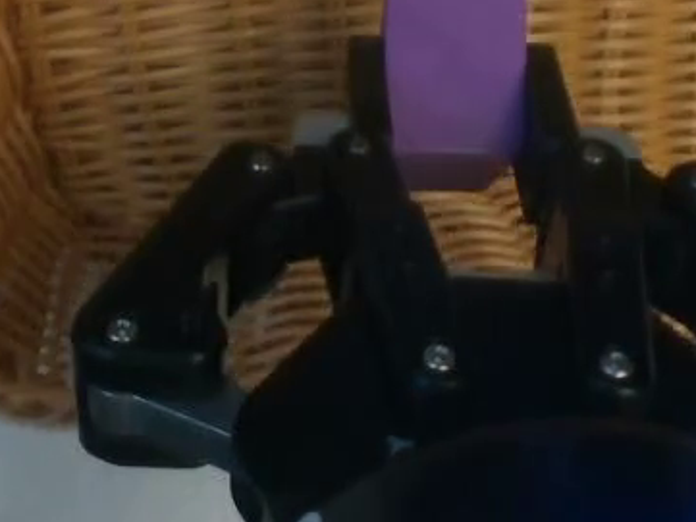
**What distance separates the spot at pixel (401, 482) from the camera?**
4.8 in, roughly.

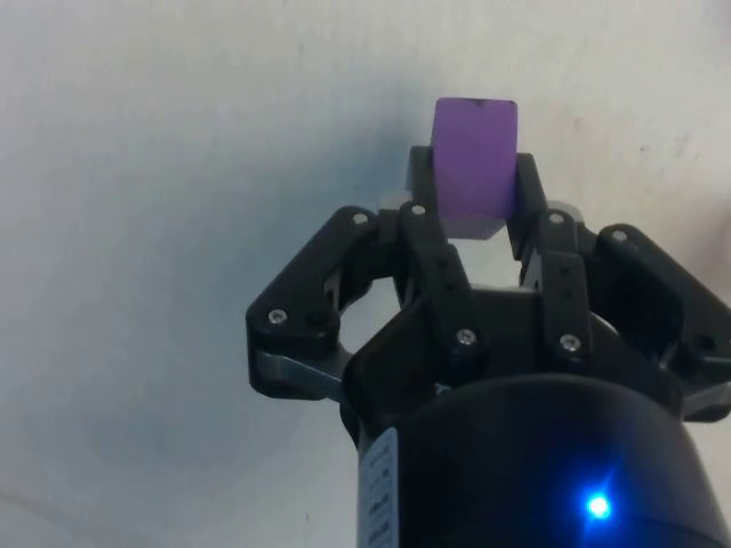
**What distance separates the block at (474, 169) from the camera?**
8.2 in, roughly.

